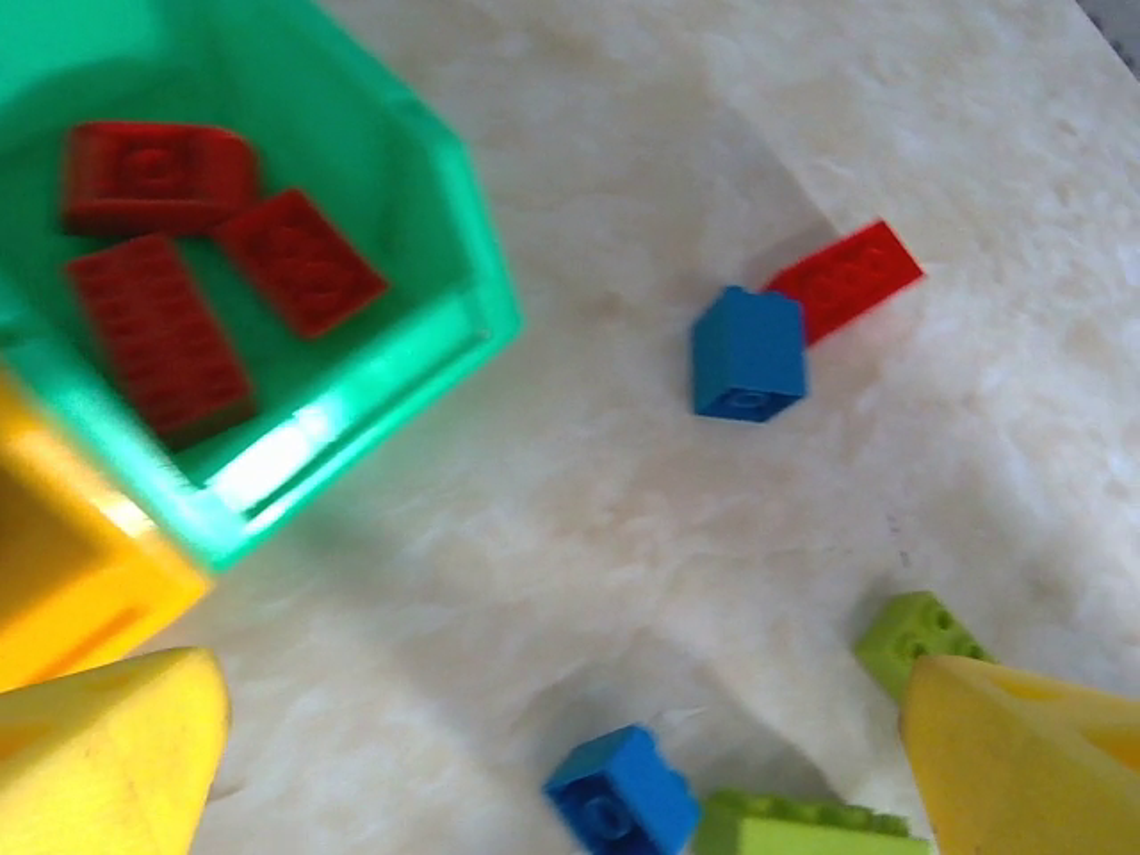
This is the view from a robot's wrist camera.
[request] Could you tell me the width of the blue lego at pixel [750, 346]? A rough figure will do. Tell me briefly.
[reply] Around 4 cm, I'd say.
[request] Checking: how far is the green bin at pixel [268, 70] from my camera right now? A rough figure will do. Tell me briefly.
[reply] 22 cm from the camera.
